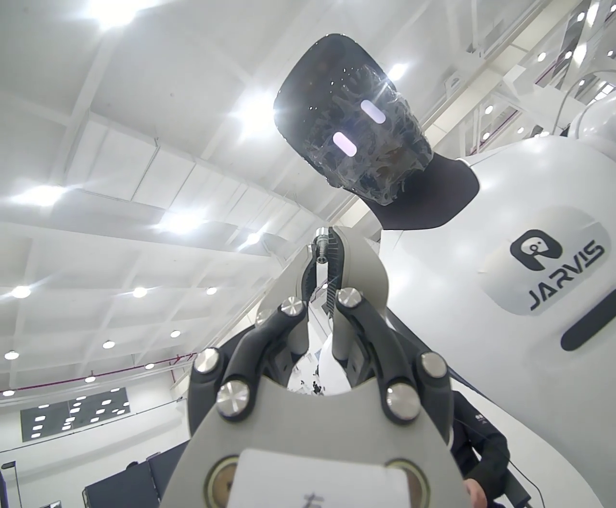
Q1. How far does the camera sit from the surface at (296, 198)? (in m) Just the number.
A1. 5.0

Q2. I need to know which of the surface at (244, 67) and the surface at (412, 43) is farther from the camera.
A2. surface at (412, 43)

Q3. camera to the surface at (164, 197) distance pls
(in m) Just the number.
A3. 3.9

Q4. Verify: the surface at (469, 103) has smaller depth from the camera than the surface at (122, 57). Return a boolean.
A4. False

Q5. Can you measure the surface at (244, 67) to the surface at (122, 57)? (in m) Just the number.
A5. 1.5

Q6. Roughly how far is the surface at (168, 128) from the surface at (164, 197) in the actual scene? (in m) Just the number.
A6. 1.2

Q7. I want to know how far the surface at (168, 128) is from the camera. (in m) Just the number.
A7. 3.3

